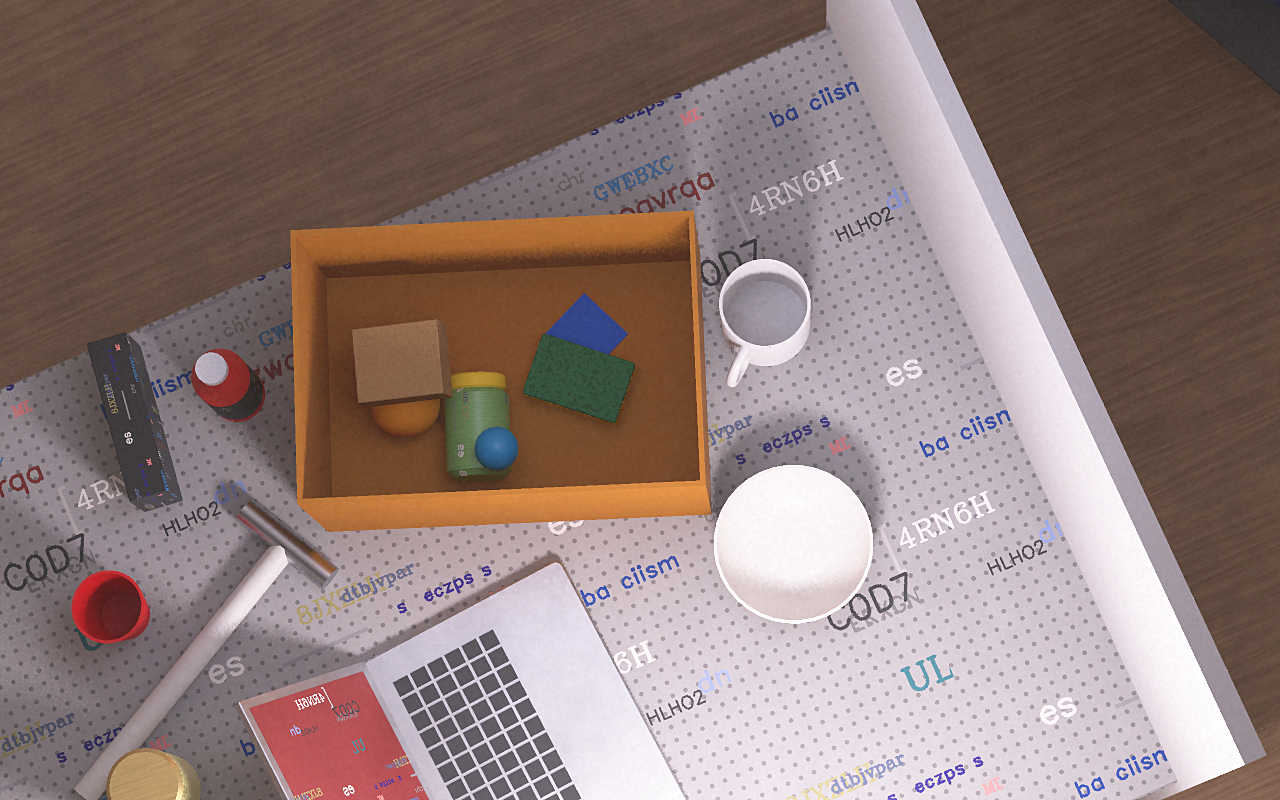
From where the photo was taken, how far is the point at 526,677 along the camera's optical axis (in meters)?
3.464

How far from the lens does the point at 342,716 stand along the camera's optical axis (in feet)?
11.173

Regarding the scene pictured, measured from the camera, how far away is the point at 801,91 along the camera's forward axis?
3554 mm

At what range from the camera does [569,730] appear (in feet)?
11.332

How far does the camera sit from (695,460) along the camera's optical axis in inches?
137.73

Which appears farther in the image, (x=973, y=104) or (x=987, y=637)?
(x=973, y=104)

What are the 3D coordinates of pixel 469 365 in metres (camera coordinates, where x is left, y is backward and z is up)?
(0.170, -3.523, 0.034)

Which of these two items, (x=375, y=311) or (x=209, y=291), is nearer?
(x=375, y=311)

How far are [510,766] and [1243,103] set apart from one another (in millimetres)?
1328

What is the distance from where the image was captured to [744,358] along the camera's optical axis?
342.6cm

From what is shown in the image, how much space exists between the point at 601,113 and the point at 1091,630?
3.520 feet

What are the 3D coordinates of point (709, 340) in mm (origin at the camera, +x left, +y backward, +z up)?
(-69, -3519, 59)

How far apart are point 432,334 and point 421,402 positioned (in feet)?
0.267

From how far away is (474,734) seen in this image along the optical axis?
3.457 meters

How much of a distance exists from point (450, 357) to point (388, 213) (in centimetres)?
72.7

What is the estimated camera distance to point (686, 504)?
11.176 ft

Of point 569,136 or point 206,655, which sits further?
point 569,136
